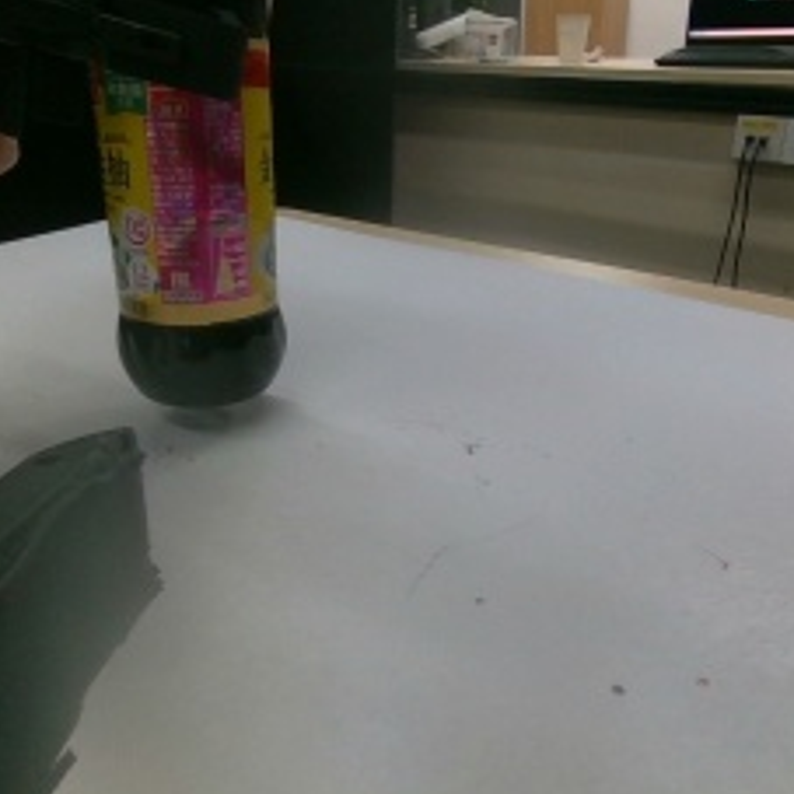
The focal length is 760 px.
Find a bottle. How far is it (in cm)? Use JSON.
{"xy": [183, 141], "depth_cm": 25.5}
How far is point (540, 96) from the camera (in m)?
1.203
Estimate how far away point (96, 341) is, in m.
0.402
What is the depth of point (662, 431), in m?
0.309
